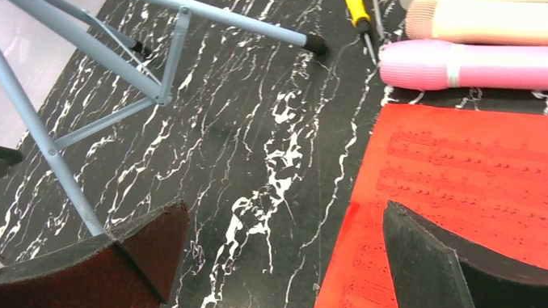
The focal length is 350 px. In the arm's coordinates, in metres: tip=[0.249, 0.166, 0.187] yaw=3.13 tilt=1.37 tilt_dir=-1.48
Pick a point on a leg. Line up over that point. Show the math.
Leg: at (20, 102)
Going straight down, the gripper lands at: (384, 273)
Gap right in the image ≈ -0.272 m
Gap up in the image ≈ 0.147 m
Image right, in the arm's axes = (cos(yaw), sin(yaw)) = (cos(3.13), sin(3.13)) = (-1.000, 0.012)
Image up, in the arm's axes = (-sin(yaw), cos(yaw)) = (-0.012, -1.000)
Move = gap right × image right + gap up × image up = -0.272 × (-1.000, 0.012) + 0.147 × (-0.012, -1.000) = (0.270, -0.150) m
Target = tip + move = (0.249, 0.166) + (0.270, -0.150) = (0.519, 0.016) m
Length of the move = √(0.270² + (-0.150)²) = 0.309 m
Already lined up (within 0.02 m)? 0.309 ≥ 0.02, so no
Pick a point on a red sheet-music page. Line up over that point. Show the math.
Red sheet-music page: at (522, 179)
Going straight down, the gripper lands at: (384, 273)
Gap right in the image ≈ 0.115 m
Gap up in the image ≈ 0.059 m
Image right, in the arm's axes = (cos(yaw), sin(yaw)) = (cos(3.13), sin(3.13)) = (-1.000, 0.012)
Image up, in the arm's axes = (-sin(yaw), cos(yaw)) = (-0.012, -1.000)
Move = gap right × image right + gap up × image up = 0.115 × (-1.000, 0.012) + 0.059 × (-0.012, -1.000) = (-0.116, -0.058) m
Target = tip + move = (0.249, 0.166) + (-0.116, -0.058) = (0.133, 0.108) m
Length of the move = √((-0.116)² + (-0.058)²) = 0.130 m
Already lined up (within 0.02 m)? 0.130 ≥ 0.02, so no
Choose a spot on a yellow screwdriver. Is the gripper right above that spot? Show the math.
Yellow screwdriver: at (360, 18)
Going straight down, the gripper lands at: (384, 273)
Gap right in the image ≈ 0.012 m (measured parallel to the ground, though from here the point appears left of the landing spot)
Gap up in the image ≈ 0.269 m
Image right, in the arm's axes = (cos(yaw), sin(yaw)) = (cos(3.13), sin(3.13)) = (-1.000, 0.012)
Image up, in the arm's axes = (-sin(yaw), cos(yaw)) = (-0.012, -1.000)
Move = gap right × image right + gap up × image up = 0.012 × (-1.000, 0.012) + 0.269 × (-0.012, -1.000) = (-0.015, -0.269) m
Target = tip + move = (0.249, 0.166) + (-0.015, -0.269) = (0.234, -0.103) m
Length of the move = √((-0.015)² + (-0.269)²) = 0.269 m
Lined up (within 0.02 m)? 0.269 ≥ 0.02, so no
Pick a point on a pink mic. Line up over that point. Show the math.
Pink mic: at (424, 64)
Going straight down, the gripper lands at: (384, 273)
Gap right in the image ≈ 0.066 m
Gap up in the image ≈ 0.163 m
Image right, in the arm's axes = (cos(yaw), sin(yaw)) = (cos(3.13), sin(3.13)) = (-1.000, 0.012)
Image up, in the arm's axes = (-sin(yaw), cos(yaw)) = (-0.012, -1.000)
Move = gap right × image right + gap up × image up = 0.066 × (-1.000, 0.012) + 0.163 × (-0.012, -1.000) = (-0.068, -0.162) m
Target = tip + move = (0.249, 0.166) + (-0.068, -0.162) = (0.181, 0.004) m
Length of the move = √((-0.068)² + (-0.162)²) = 0.176 m
Already lined up (within 0.02 m)? 0.176 ≥ 0.02, so no
